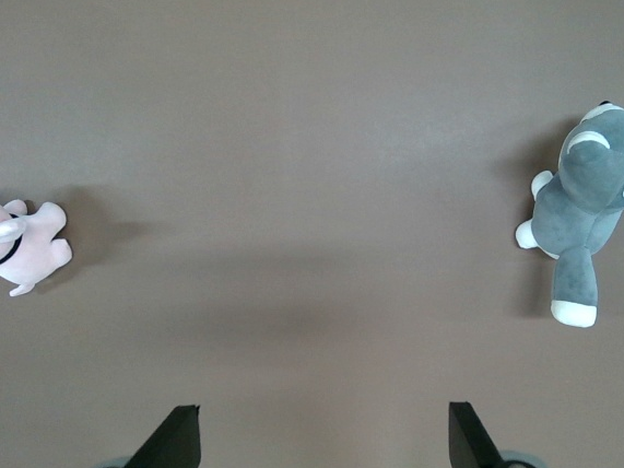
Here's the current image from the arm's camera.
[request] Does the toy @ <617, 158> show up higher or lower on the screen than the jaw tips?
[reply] higher
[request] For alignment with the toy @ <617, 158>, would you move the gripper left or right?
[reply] right
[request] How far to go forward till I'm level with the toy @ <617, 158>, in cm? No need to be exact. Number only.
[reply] 30
